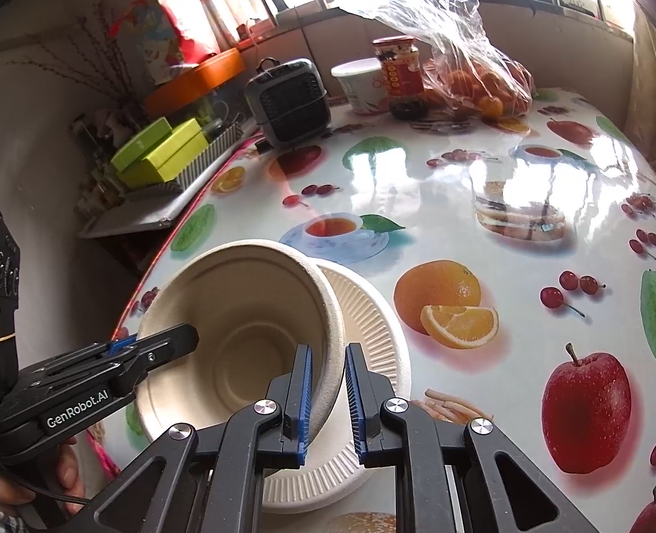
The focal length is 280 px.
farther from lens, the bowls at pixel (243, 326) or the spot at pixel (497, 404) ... The bowls at pixel (243, 326)
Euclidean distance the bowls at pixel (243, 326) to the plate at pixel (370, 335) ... 8.5 cm
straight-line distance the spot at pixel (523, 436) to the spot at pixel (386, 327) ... 11.5 cm
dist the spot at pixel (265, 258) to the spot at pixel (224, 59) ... 66.0 cm
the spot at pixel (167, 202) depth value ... 49.5 cm
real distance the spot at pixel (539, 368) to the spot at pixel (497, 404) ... 3.8 cm
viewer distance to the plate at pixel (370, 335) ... 16.9 cm
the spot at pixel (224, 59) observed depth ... 51.5 cm
